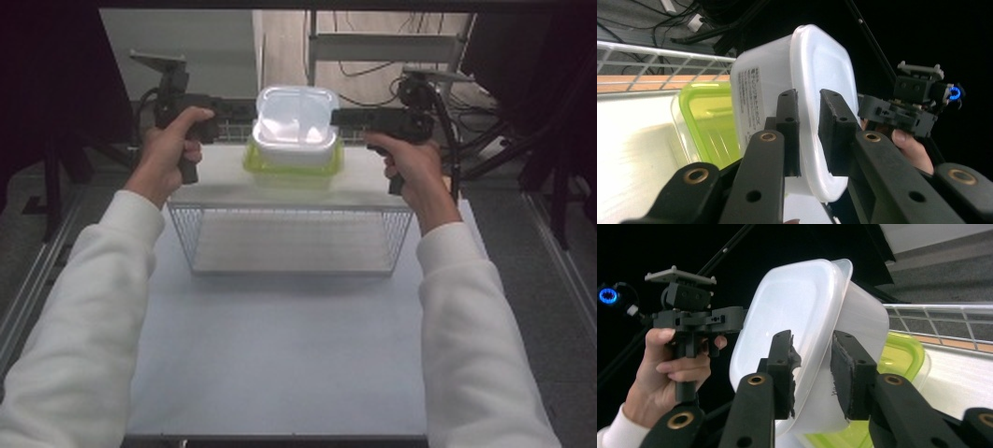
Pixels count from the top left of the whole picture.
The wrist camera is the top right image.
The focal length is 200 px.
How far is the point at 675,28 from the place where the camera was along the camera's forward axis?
1409 millimetres

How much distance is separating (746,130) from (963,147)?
1624 millimetres

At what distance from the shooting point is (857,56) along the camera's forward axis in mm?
1560

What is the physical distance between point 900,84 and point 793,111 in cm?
25.1

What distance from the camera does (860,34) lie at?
1.534 m

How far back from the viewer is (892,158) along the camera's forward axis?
2.39 inches

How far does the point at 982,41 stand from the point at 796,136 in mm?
1654

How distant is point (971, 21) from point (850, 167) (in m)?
1.667

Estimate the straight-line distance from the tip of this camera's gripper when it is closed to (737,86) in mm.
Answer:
69

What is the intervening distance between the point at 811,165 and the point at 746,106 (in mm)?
66

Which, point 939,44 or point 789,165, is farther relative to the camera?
point 939,44

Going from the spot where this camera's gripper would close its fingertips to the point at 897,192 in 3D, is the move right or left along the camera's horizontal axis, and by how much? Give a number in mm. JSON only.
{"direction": "right", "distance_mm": 20}

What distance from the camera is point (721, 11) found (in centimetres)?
155.8

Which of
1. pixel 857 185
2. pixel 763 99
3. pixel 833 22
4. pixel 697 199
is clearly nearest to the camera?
pixel 697 199

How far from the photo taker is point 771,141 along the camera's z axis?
73 mm

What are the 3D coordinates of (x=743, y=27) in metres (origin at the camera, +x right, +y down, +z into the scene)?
(-0.351, -0.573, 1.367)

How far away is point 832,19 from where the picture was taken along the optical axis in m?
1.574

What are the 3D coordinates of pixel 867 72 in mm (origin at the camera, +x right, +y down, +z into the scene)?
(548, -303, 1535)

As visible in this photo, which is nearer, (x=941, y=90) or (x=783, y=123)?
(x=783, y=123)

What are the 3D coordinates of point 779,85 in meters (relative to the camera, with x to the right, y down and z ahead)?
(-0.010, -0.018, 0.136)

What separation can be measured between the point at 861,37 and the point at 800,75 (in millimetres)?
1597

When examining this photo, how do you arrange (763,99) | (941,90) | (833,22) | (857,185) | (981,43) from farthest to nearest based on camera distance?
(833,22)
(981,43)
(941,90)
(763,99)
(857,185)

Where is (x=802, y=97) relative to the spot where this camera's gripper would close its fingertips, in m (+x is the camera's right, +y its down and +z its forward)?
(0.000, -0.004, 0.013)

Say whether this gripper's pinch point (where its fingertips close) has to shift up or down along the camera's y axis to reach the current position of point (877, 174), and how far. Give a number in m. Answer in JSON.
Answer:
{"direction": "down", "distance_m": 0.022}

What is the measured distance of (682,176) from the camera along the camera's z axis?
0.057 meters

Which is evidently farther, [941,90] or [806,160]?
[941,90]

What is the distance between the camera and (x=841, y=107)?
9.1 cm
